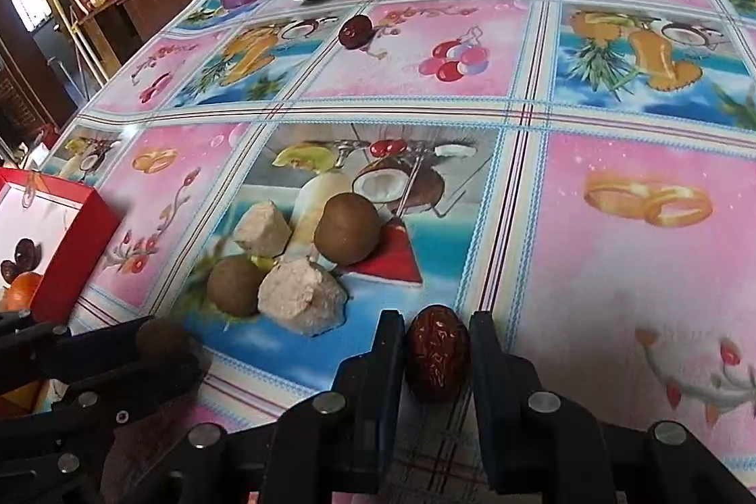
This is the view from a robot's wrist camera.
Which of the red box @ <78, 247> and the brown round fruit @ <348, 229> is at the front, depth-wise?
a) the brown round fruit b) the red box
Answer:
a
How wide does the brown round fruit @ <348, 229> measure?
Answer:
0.9 in
how far away is the red box @ <78, 247> from the brown round fruit @ <348, 229>
a) 6.9 in b) 12.4 in
Answer:
a
